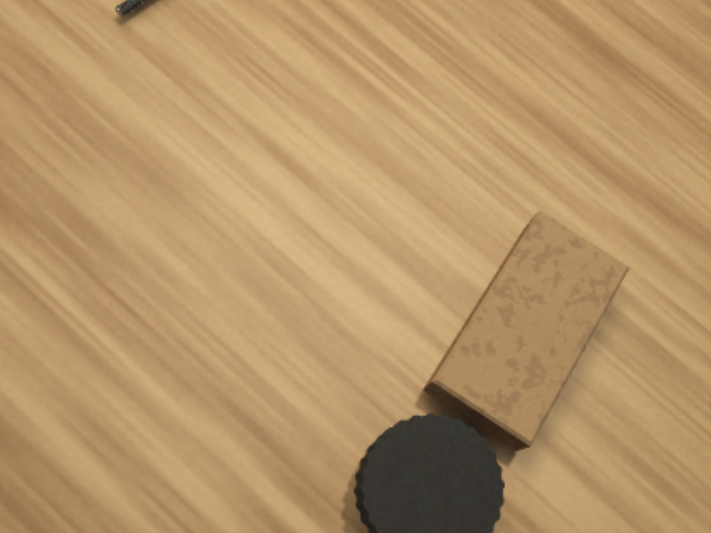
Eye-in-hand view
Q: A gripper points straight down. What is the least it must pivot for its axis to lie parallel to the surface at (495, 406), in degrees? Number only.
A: 88
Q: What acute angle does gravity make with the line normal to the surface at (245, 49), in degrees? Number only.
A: 0
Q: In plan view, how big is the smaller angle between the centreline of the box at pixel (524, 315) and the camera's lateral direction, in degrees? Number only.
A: 57
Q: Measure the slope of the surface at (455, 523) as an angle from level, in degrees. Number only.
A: 0
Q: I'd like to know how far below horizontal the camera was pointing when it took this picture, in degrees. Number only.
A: 69
